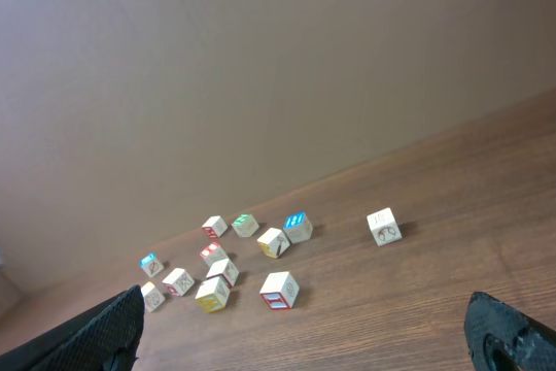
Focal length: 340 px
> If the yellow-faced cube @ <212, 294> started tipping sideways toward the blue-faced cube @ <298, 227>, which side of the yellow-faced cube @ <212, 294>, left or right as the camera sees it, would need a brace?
Right.
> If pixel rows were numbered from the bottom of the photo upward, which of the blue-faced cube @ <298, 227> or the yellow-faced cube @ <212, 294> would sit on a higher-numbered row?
The blue-faced cube.
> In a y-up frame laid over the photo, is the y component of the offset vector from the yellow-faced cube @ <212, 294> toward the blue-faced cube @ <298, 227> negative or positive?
Positive.
